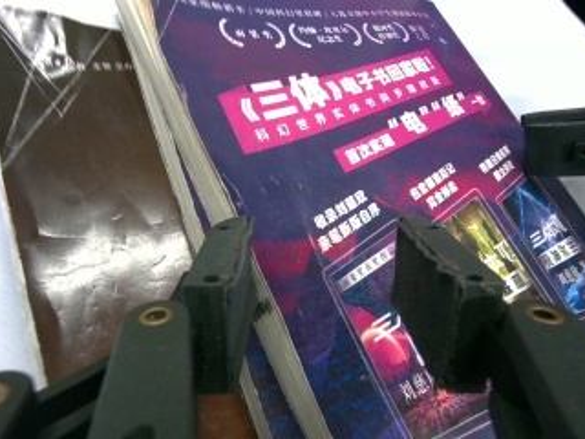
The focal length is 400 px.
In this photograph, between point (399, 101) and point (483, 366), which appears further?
point (399, 101)

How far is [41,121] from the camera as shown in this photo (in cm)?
12.3

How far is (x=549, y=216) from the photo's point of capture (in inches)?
7.44

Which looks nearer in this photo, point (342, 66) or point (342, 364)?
point (342, 364)

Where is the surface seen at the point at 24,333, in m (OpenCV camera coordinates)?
(-0.071, 0.030, 0.105)

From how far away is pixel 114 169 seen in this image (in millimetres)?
127

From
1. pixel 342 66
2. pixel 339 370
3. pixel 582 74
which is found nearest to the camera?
pixel 339 370

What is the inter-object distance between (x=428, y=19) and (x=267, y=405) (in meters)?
0.226

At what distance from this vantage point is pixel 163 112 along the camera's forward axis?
0.137 m

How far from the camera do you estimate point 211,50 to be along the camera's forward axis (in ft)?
0.493

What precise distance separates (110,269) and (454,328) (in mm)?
93

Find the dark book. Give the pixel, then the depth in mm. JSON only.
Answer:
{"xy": [90, 203], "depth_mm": 120}

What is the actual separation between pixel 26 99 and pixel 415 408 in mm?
153

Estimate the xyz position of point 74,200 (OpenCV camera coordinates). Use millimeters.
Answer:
(-65, -6, 118)

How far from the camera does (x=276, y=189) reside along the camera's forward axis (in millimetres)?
135

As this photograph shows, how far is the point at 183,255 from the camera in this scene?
0.126 metres

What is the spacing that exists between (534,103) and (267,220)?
23.1 cm

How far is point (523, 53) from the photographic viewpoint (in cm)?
29.2
